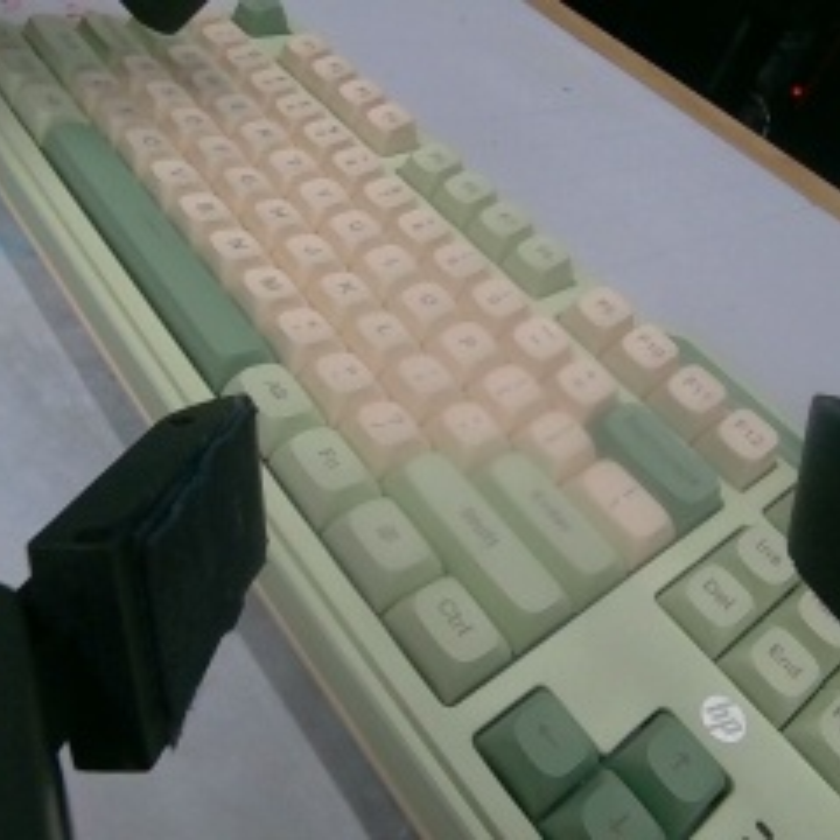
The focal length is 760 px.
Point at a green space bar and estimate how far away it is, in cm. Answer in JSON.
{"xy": [225, 344], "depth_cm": 19.1}
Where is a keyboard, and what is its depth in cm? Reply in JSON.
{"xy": [596, 677], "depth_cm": 16.1}
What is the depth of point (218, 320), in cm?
19.7
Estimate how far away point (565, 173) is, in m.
0.374
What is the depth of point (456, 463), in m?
0.188
